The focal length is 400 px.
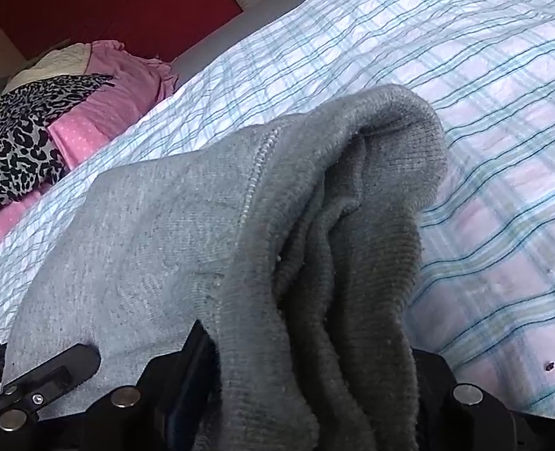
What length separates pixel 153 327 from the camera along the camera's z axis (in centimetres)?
15.2

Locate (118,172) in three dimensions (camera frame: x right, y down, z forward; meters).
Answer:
(-0.096, -0.032, 0.225)

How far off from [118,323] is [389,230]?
12.5 centimetres

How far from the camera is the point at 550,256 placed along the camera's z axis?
119 mm

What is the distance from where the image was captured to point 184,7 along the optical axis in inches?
115.46

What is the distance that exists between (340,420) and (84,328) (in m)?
0.148

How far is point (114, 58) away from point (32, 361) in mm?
2096

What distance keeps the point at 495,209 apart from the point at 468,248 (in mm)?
22

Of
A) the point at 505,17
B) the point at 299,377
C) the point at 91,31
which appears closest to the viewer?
the point at 299,377

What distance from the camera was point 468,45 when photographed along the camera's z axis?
242 mm

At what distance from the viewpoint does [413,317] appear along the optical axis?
141mm

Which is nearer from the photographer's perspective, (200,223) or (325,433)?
(325,433)

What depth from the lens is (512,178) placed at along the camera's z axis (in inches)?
5.98

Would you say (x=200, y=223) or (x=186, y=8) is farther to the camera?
(x=186, y=8)

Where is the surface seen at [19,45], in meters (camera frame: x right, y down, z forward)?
(-2.419, -1.654, 2.845)

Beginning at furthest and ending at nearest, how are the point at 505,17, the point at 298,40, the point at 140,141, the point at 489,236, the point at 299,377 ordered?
1. the point at 140,141
2. the point at 298,40
3. the point at 505,17
4. the point at 489,236
5. the point at 299,377

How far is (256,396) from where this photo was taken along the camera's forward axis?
0.080m

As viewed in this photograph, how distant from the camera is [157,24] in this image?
2.979m

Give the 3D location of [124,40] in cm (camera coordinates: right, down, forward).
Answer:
(-134.3, -160.0, 301.1)

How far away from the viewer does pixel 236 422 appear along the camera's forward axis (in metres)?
0.077

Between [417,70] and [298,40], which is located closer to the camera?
[417,70]

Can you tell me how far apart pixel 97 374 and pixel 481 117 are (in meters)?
0.236

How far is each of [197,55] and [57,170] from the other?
132.0cm
